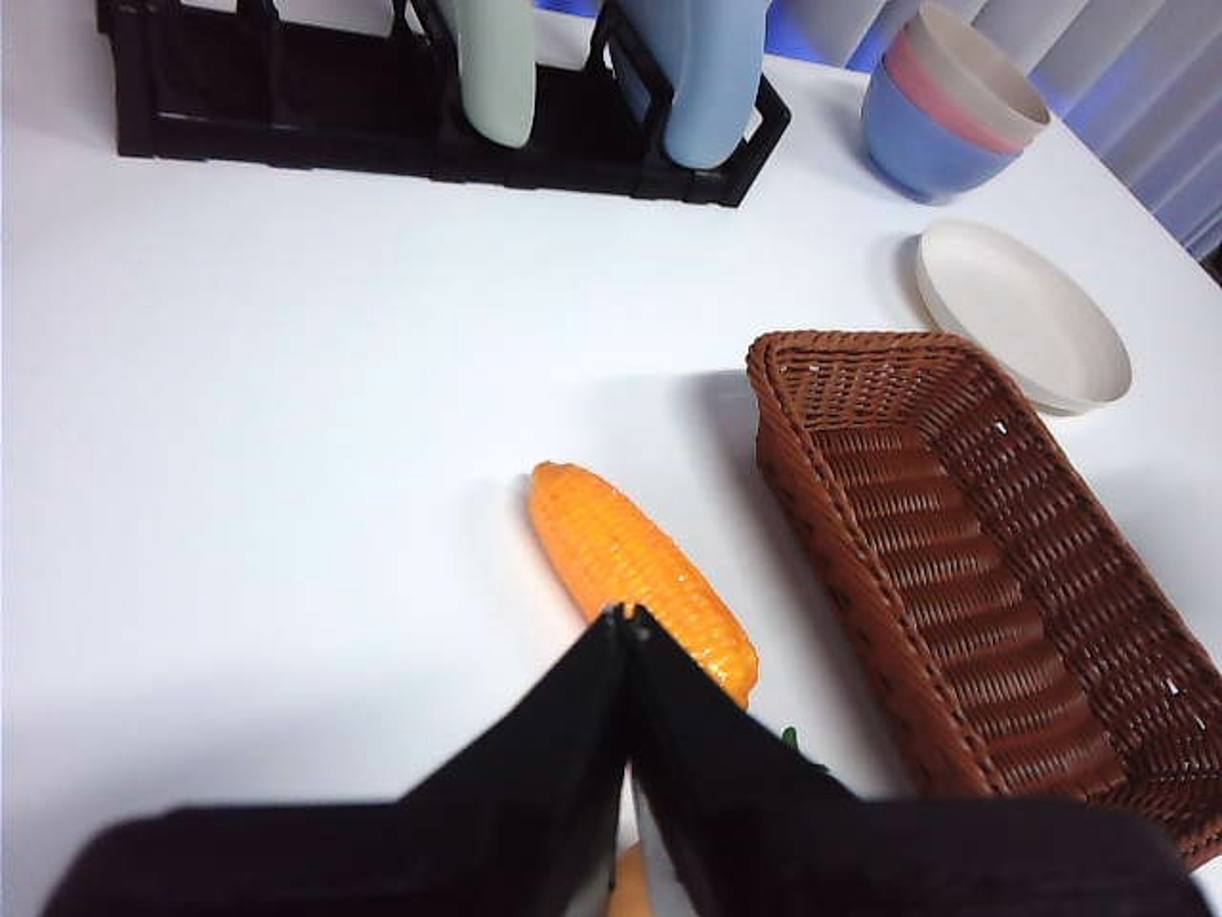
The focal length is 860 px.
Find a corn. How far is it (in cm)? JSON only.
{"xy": [608, 554], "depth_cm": 35.7}
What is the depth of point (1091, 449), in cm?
64.2
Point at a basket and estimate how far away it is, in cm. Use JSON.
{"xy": [1028, 658], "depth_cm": 45.5}
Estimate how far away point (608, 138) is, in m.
0.598
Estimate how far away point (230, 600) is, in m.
0.329
